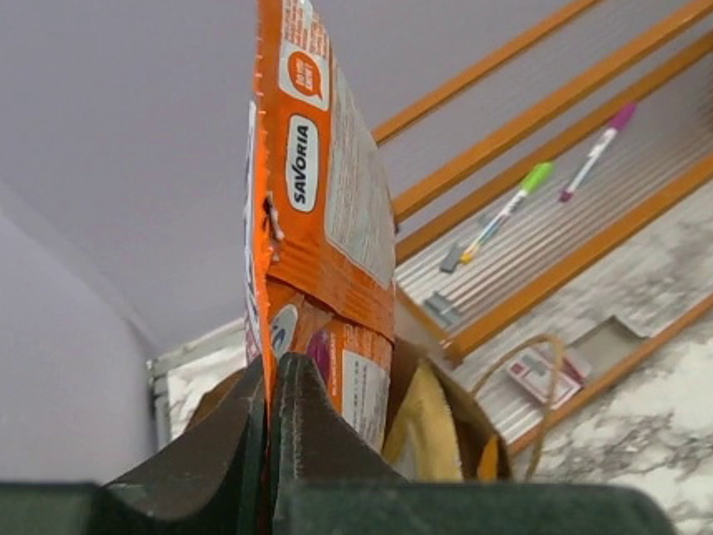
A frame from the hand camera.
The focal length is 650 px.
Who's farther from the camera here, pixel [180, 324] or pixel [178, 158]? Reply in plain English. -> Comparing how far pixel [180, 324] and pixel [178, 158] are from the camera, the farther is pixel [180, 324].
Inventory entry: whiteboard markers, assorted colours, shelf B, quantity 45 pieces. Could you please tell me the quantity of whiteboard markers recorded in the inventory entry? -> The recorded quantity is 45 pieces.
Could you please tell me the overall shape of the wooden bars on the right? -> They are long, straight and narrow.
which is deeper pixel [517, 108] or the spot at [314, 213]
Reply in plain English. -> Of pixel [517, 108] and the spot at [314, 213], the more distant from the viewpoint is pixel [517, 108].
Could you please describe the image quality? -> Slightly soft and grainy
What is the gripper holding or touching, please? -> The gripper appears to be holding an orange packet with Savoria printed on it.
